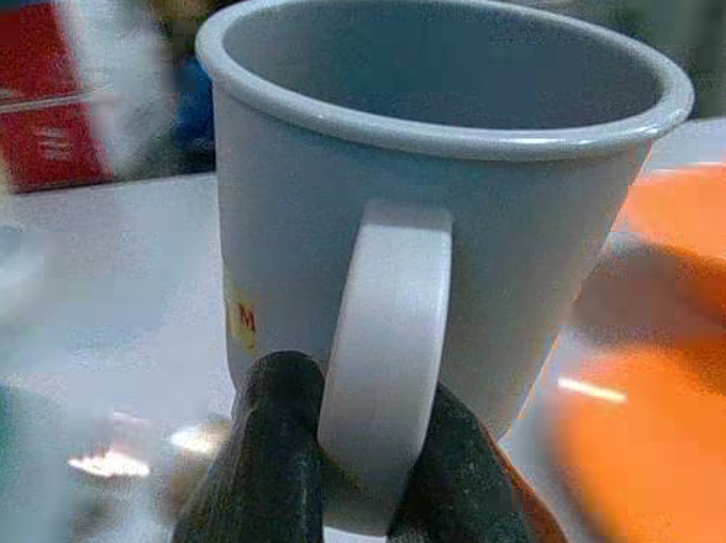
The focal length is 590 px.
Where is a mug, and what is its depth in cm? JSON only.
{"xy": [428, 158], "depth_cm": 7.6}
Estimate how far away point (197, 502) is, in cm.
6.6
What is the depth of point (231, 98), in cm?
9.4
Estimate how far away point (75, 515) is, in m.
0.273
